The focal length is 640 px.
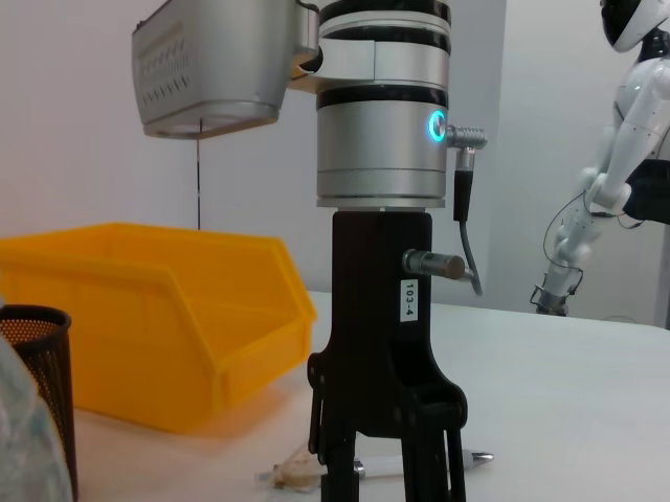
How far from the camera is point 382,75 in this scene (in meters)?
0.220

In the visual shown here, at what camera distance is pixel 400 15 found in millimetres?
217

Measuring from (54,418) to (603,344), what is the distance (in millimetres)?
521

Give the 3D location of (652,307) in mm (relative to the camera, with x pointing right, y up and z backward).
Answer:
(1166, -196, -2317)

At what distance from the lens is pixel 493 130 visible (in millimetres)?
777

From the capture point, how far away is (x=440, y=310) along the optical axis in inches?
29.92

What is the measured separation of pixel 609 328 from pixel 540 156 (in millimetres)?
2005

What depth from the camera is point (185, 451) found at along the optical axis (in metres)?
0.414

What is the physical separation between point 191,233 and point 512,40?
7.521 ft

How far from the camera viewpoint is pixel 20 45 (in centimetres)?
56.9

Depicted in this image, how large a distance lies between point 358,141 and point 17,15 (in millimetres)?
471

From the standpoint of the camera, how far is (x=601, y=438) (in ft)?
1.446

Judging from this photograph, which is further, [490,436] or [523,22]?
[523,22]

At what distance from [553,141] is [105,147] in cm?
219.4

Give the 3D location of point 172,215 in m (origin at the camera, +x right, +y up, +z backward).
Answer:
(-0.204, 0.050, -0.838)

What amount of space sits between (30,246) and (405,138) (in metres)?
0.386

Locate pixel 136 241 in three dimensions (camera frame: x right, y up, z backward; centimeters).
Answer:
(-17.0, 1.1, -57.0)

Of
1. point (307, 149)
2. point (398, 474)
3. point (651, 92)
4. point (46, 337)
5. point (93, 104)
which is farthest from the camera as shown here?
point (651, 92)

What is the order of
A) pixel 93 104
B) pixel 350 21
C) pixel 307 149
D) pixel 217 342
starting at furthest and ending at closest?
pixel 307 149 > pixel 93 104 > pixel 217 342 > pixel 350 21

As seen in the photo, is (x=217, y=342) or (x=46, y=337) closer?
(x=46, y=337)

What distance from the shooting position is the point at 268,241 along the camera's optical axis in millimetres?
516

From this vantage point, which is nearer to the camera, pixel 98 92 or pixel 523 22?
pixel 98 92

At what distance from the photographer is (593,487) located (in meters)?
0.379
